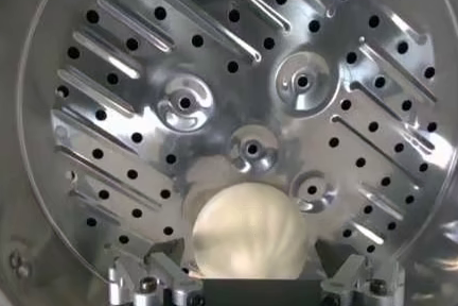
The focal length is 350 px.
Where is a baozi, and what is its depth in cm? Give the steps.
Pixel: (250, 227)
Edge pixels: (192, 230), (306, 230)
Size in the image = 306 - 192 = 114 px
Actual size ≈ 8.0 cm
Depth = focal length * actual size / size in the image = 350 * 8.0 / 114 = 24.6 cm
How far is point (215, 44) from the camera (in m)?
0.200
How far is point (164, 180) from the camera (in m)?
0.226
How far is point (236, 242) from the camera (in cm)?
22.9
